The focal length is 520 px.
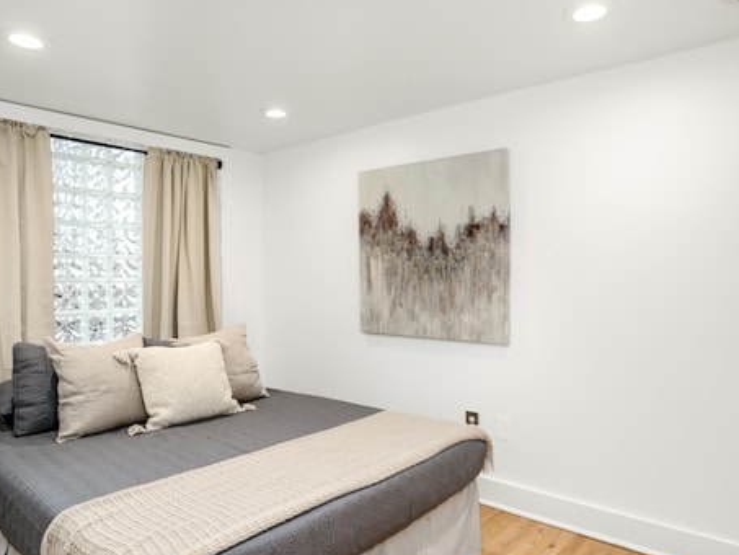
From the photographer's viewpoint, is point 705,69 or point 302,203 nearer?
point 705,69

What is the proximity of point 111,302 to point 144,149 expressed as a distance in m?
1.10

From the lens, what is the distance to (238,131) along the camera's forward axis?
12.5ft

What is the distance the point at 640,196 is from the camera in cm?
259

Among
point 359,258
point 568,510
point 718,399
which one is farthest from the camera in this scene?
point 359,258

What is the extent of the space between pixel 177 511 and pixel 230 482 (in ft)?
0.86

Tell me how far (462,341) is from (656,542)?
141 cm

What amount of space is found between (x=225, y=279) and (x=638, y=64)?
316 cm

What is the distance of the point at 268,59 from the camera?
2.55m

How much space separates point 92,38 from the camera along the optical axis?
232cm

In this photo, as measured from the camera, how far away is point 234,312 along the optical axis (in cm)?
428

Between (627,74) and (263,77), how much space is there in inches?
72.4

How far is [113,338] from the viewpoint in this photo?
3602 mm

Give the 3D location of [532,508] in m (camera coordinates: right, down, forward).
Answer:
(0.92, 1.30, 2.91)

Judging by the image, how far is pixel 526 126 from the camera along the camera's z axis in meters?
2.96

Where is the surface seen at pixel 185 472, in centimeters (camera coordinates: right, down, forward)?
(-71, 75, 201)

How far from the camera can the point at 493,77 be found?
9.17 feet

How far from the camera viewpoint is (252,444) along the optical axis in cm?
235

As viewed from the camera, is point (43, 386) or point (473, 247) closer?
point (43, 386)

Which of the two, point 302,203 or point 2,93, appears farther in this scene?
point 302,203

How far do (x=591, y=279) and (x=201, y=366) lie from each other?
213 cm

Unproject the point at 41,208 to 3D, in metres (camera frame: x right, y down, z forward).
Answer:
(-1.98, -0.42, 3.21)

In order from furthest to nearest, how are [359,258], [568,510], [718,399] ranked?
[359,258], [568,510], [718,399]
